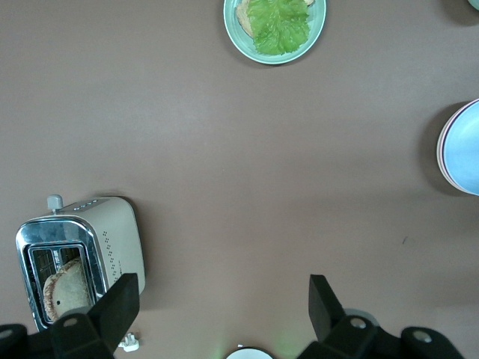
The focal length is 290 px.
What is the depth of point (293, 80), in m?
0.604
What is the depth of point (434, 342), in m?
0.094
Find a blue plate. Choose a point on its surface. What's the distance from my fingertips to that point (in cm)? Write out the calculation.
Where the fingertips would meet: at (223, 292), depth ≈ 16.4 cm
Blue plate: at (464, 149), depth ≈ 59.1 cm
Ahead = object depth - fingertip depth = 59.1 - 16.4 = 42.7 cm
Right of the fingertips ≈ 46.8 cm
Down from the fingertips ≈ -13.0 cm
Straight-line distance = sqrt(ahead^2 + right^2 + down^2) = sqrt(42.7^2 + 46.8^2 + (-13.0)^2) = 64.7 cm
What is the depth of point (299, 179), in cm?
63.9
